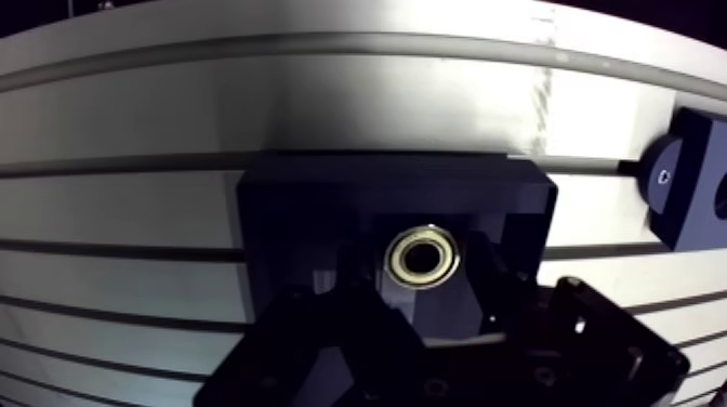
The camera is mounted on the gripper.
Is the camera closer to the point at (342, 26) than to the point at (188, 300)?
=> yes
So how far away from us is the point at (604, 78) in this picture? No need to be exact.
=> I'd say 6 inches.
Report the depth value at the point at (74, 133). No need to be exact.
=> It's roughly 7 inches from the lens.
